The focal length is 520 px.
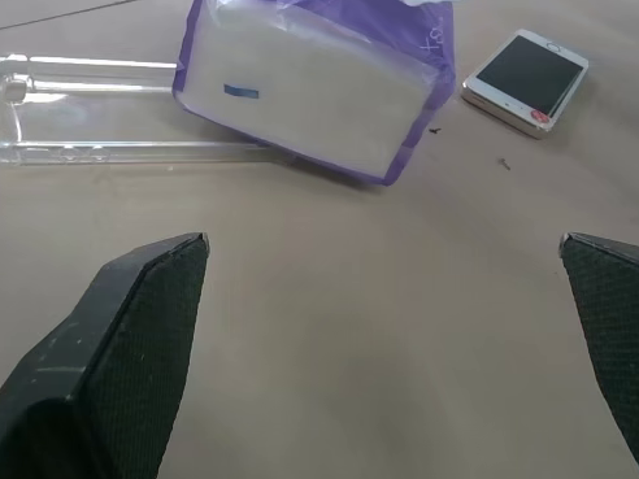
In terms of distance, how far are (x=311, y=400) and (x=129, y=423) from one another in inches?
3.19

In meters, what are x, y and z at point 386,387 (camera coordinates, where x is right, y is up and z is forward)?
(0.020, -0.043, 0.150)

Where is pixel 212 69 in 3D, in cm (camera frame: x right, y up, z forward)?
(-3.9, 6.2, 18.8)

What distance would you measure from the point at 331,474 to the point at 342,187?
111 mm

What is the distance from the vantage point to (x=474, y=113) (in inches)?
10.85

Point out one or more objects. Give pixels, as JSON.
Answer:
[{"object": "case", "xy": [92, 112]}]

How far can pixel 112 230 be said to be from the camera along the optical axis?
0.554 ft

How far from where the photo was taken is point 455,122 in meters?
0.265

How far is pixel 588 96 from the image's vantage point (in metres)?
0.308

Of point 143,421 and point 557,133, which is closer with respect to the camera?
point 143,421

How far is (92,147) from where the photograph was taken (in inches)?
7.46

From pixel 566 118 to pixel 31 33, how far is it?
0.912ft

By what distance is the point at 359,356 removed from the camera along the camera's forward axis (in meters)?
0.155

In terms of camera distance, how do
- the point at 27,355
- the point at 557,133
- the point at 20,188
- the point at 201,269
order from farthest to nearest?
the point at 557,133 > the point at 20,188 > the point at 201,269 > the point at 27,355

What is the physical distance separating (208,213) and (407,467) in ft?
0.346

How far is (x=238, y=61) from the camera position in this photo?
18.4cm

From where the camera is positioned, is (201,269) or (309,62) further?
(309,62)

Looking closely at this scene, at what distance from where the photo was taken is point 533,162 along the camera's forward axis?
9.87 inches
